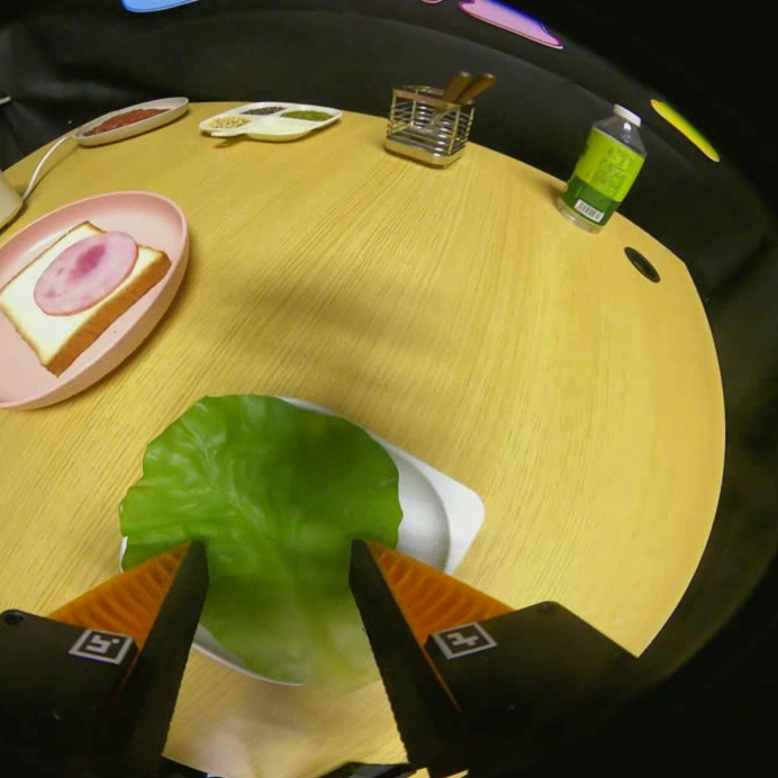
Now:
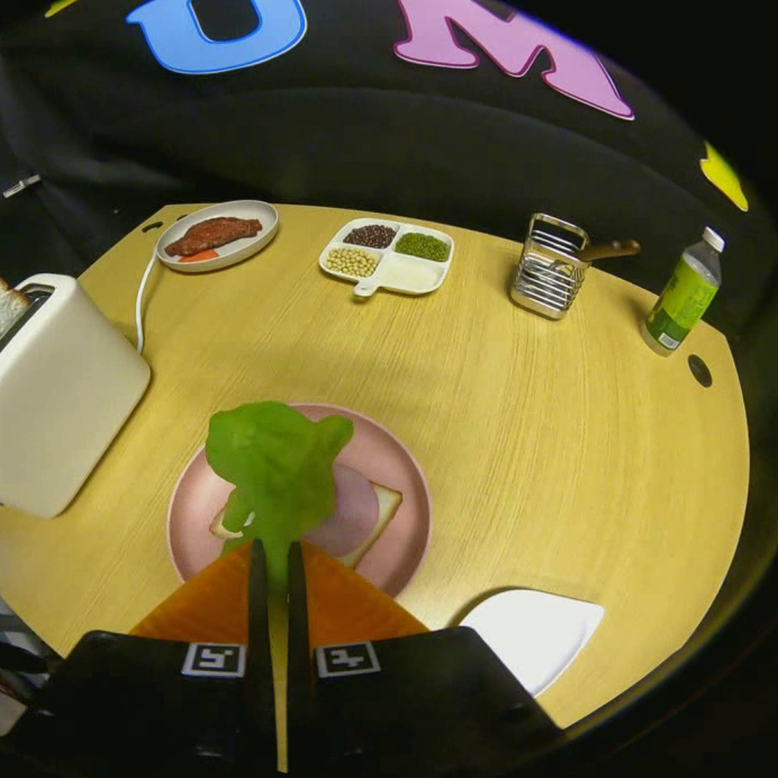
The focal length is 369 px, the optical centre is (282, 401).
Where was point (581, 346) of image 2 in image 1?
[464, 189]
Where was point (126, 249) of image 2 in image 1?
[58, 140]
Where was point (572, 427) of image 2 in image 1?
[420, 239]
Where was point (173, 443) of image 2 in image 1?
hidden
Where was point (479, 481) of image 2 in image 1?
[272, 270]
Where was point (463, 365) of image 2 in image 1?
[298, 184]
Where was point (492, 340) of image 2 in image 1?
[343, 171]
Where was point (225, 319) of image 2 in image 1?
[101, 171]
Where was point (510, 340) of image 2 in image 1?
[365, 172]
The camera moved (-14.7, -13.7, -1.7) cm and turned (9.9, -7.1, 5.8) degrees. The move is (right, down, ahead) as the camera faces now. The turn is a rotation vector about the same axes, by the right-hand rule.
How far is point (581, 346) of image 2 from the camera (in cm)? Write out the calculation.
Match in image 1: (464, 189)
Lens distortion: too large to triangulate
Depth by eye ≈ 30.3 cm
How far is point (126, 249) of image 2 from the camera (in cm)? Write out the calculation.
Match in image 1: (58, 140)
Lens distortion: too large to triangulate
Depth by eye ≈ 62.4 cm
